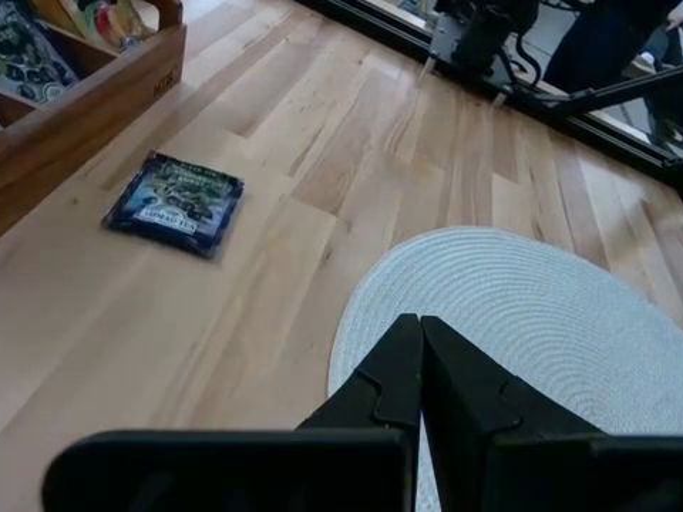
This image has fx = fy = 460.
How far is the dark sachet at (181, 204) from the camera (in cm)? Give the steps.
Physical span ≈ 6.4 cm
Opposite edges: (126, 188), (229, 219)
Span in the image = √((229 − 126)² + (219 − 188)²) = 108 px
Distance = focal length × physical span / span in the image = 460 × 6.4 / 108 = 27.3 cm
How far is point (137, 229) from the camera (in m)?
0.267
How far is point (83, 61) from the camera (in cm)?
29.3
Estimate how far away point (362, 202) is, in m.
0.369
